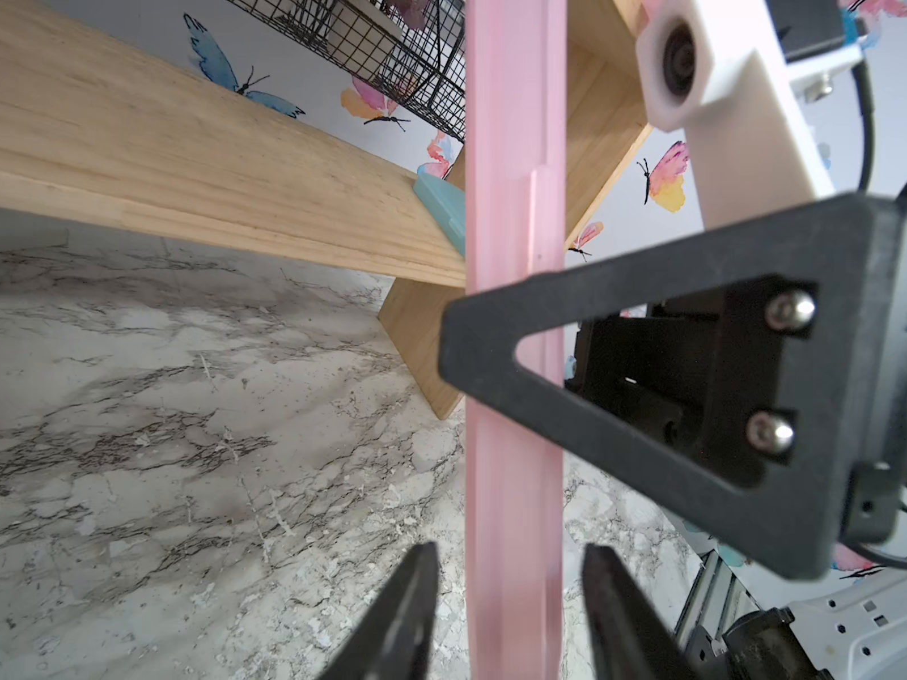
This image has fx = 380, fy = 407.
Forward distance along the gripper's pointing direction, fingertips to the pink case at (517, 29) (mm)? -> Around 36 mm
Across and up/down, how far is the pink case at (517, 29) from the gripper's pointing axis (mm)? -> 2 mm to the right / 107 mm up
